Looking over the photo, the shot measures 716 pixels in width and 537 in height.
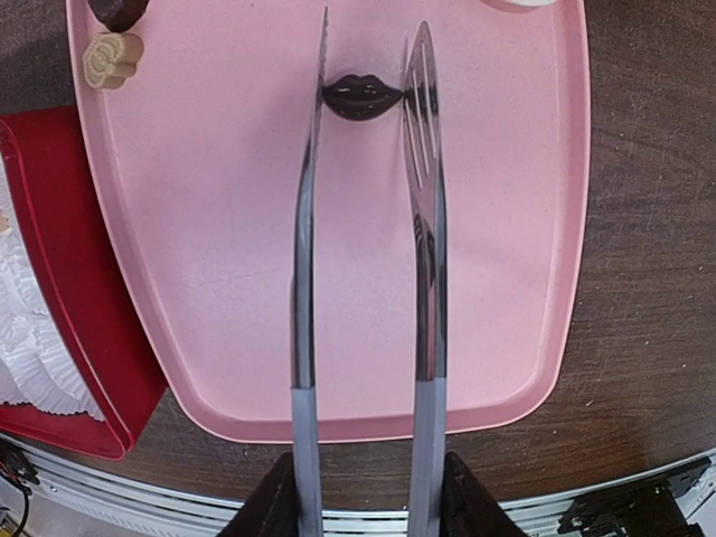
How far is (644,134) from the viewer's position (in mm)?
144

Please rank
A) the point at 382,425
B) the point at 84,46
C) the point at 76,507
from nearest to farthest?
1. the point at 84,46
2. the point at 382,425
3. the point at 76,507

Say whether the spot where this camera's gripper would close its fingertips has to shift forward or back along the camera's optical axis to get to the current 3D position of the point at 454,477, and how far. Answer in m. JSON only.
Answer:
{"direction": "back", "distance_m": 0.017}

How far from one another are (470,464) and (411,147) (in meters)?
0.222

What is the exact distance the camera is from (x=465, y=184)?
0.515 ft

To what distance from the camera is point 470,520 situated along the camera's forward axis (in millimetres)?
60

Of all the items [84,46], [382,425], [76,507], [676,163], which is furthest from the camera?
[76,507]

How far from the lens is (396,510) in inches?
10.64

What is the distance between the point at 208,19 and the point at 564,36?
150 mm

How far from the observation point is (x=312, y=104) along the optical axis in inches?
5.65

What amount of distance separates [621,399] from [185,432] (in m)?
0.314

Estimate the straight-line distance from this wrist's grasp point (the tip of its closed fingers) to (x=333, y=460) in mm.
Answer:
168

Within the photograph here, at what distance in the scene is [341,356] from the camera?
0.643 feet

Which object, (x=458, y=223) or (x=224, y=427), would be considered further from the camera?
(x=224, y=427)

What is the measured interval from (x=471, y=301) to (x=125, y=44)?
198mm

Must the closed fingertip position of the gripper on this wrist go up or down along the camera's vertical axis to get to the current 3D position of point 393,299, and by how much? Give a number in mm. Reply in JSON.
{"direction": "up", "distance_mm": 38}

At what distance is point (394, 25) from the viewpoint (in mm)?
129

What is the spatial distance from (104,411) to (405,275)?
0.536ft

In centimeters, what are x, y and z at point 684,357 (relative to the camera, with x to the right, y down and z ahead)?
(23.6, 6.8, 20.5)

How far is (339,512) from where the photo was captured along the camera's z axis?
0.890 ft

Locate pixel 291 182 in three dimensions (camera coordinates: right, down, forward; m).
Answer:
(-0.031, -0.035, 0.158)

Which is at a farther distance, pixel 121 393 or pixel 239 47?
pixel 121 393

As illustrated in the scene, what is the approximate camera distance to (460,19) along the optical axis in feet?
0.417

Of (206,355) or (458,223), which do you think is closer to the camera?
(458,223)

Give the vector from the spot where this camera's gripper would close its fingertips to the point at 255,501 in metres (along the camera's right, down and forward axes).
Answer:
(-0.024, -0.005, -0.025)

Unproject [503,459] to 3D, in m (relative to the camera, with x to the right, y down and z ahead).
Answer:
(0.103, 0.142, 0.241)

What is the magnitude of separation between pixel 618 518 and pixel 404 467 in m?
0.271
